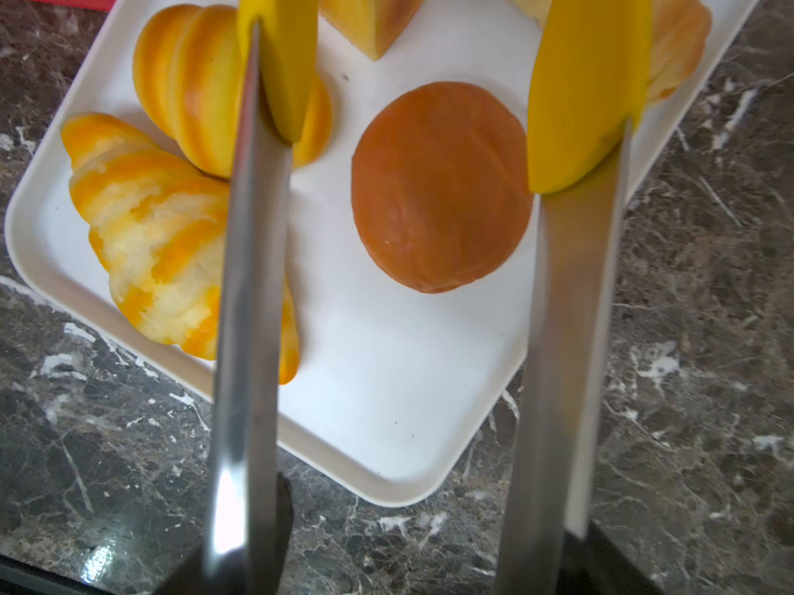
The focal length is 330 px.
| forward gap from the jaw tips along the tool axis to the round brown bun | 89 mm. |
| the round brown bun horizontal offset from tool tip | Right: 16 mm. |
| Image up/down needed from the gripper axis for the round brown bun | Up. |
